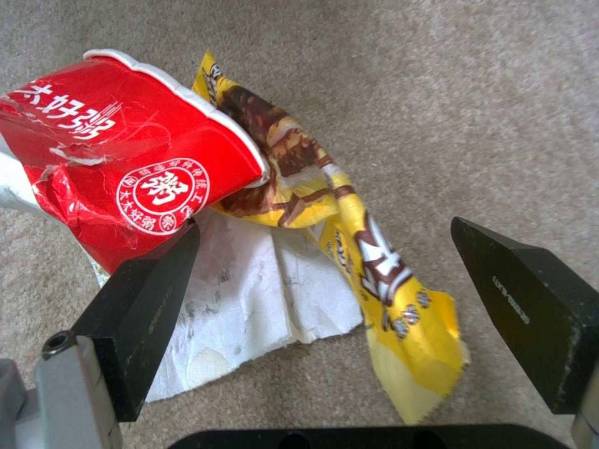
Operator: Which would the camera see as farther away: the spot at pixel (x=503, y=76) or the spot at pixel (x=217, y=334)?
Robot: the spot at pixel (x=503, y=76)
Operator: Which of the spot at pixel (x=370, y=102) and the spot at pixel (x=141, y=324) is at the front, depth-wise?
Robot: the spot at pixel (x=141, y=324)
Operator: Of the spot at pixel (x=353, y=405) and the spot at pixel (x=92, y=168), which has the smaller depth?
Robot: the spot at pixel (x=92, y=168)
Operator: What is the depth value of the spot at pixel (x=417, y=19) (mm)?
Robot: about 214mm
